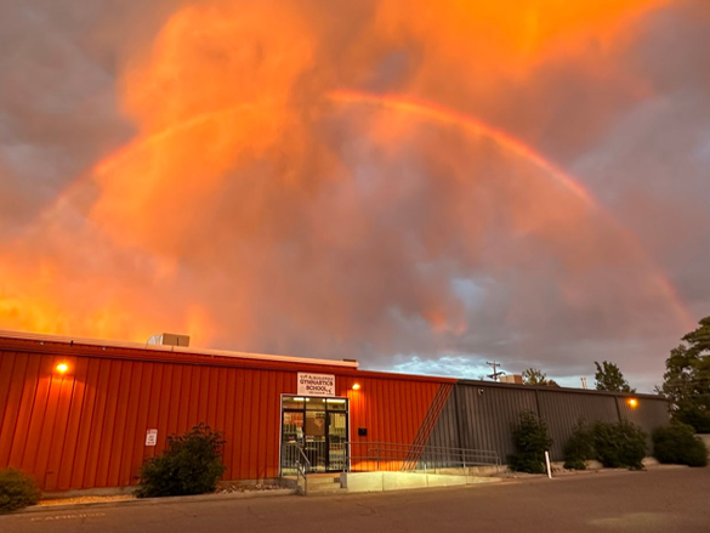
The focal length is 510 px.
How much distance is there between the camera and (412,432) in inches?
899

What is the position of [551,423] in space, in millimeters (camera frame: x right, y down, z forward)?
(10324, 8351, 28456)

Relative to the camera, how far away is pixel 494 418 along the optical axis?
25942mm

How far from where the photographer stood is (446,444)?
23.7 m

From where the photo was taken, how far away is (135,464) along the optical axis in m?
15.7

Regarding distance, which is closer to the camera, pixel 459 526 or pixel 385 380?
pixel 459 526

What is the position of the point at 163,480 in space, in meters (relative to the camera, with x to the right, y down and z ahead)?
(-5.72, 6.33, 14.81)

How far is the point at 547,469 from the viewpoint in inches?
921

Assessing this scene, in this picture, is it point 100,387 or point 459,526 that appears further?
point 100,387

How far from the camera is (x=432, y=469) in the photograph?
2268cm

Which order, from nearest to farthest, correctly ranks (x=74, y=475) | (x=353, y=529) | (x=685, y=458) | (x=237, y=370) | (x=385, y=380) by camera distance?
(x=353, y=529) < (x=74, y=475) < (x=237, y=370) < (x=385, y=380) < (x=685, y=458)

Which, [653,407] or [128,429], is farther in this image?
[653,407]

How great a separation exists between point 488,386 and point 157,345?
16.1 m

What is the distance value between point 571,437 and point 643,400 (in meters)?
9.09

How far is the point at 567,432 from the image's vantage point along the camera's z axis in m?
29.2

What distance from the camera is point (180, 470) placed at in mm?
14925

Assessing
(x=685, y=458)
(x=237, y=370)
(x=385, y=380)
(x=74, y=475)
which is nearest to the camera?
(x=74, y=475)

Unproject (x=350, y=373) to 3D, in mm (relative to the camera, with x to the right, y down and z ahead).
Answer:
(-301, 4499, 21536)

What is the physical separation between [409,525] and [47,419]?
36.4ft

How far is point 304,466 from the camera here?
18.8 m

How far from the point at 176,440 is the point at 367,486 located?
6.45 m

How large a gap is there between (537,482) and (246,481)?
36.1ft

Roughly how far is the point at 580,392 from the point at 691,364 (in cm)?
3358
